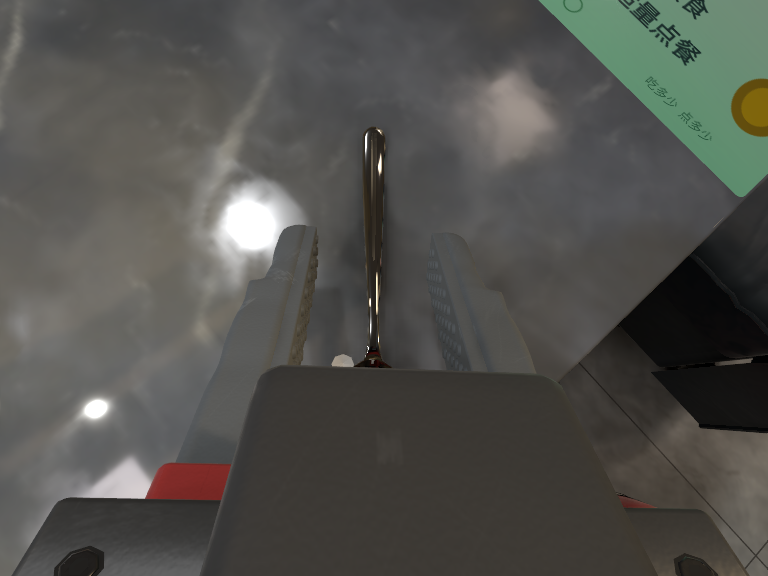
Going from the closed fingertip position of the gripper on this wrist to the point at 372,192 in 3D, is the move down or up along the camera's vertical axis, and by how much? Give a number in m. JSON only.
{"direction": "up", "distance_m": 0.025}

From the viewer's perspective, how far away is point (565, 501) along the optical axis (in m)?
0.038

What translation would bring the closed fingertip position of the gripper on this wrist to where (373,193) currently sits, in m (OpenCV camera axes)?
(-0.001, -0.025, 0.030)

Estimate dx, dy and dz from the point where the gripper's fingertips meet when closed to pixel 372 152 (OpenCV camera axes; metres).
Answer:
(-0.001, -0.043, 0.035)

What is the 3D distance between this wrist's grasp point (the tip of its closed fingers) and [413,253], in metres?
0.034

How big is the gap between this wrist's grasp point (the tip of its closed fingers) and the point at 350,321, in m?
0.034

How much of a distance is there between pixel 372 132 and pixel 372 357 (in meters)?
0.091

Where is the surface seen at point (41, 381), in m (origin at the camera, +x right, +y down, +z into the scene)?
(-0.120, 0.033, 0.178)

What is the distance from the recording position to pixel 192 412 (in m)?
0.180

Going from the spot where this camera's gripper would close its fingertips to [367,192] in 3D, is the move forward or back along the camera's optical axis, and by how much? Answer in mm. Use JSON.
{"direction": "forward", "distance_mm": 30}

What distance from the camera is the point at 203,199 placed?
19.7 centimetres

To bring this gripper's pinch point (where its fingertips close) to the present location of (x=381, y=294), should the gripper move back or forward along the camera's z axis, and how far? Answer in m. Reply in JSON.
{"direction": "forward", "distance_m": 0.026}

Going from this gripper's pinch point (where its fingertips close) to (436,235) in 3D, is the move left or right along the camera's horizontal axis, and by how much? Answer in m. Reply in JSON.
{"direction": "right", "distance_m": 0.020}

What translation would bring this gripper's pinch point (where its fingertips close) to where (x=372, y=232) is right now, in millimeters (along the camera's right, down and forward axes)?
(-1, -9, 23)

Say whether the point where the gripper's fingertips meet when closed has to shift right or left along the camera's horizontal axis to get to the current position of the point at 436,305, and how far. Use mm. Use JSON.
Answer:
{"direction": "right", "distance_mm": 19}

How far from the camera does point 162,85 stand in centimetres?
20.6

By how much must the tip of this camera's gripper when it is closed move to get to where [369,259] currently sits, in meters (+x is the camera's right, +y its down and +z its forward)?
(-0.002, 0.001, 0.018)

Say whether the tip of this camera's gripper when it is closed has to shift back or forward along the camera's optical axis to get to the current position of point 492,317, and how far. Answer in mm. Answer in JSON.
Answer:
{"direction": "back", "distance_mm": 48}
